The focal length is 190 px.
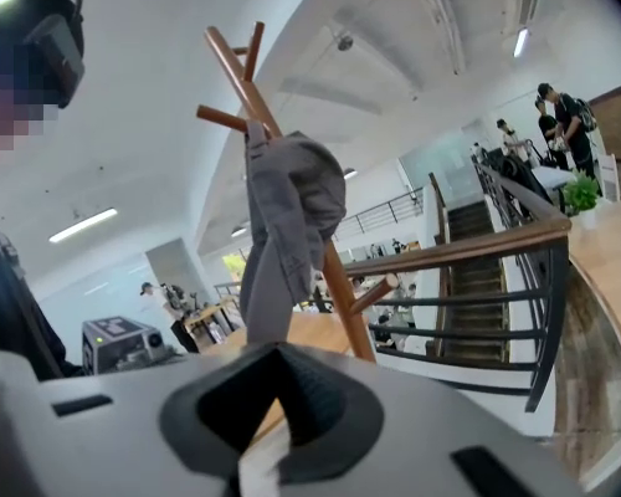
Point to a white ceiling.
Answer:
(416,47)

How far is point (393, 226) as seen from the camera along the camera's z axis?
656.4 centimetres

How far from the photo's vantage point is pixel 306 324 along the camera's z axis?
109.6 centimetres

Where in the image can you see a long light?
(82, 226)

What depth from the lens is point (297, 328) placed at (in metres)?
1.091

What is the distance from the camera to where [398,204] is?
6.282m

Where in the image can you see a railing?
[466, 256]
